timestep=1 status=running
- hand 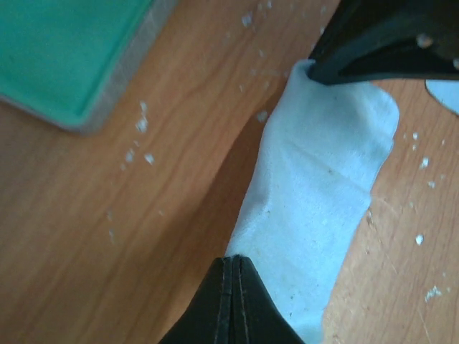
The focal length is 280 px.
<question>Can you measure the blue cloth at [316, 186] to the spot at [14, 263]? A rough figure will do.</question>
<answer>The direct distance between the blue cloth at [316, 186] and the spot at [14, 263] works out to 14 cm.</answer>
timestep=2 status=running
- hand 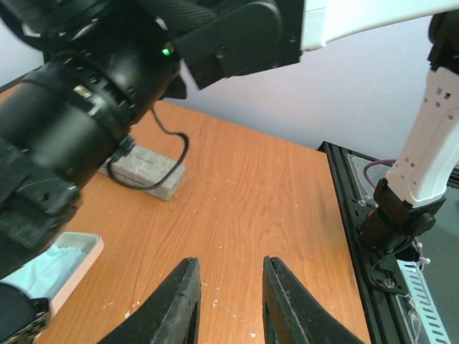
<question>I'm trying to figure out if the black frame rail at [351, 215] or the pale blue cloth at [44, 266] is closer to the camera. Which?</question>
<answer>Between the black frame rail at [351, 215] and the pale blue cloth at [44, 266], the one more in the foreground is the pale blue cloth.</answer>
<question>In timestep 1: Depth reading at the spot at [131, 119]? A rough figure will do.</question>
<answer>Seen from the camera, the spot at [131, 119] lies at a depth of 13 cm.</answer>
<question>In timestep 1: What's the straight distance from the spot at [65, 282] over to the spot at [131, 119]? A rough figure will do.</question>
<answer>From the spot at [65, 282] to the spot at [131, 119] it is 8 cm.</answer>
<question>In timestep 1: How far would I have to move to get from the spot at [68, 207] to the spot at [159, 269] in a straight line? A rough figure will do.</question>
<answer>The distance of the spot at [68, 207] from the spot at [159, 269] is about 5 cm.</answer>
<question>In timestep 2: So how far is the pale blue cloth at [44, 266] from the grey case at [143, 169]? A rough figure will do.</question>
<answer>A string stretched from the pale blue cloth at [44, 266] to the grey case at [143, 169] would measure 19 cm.</answer>
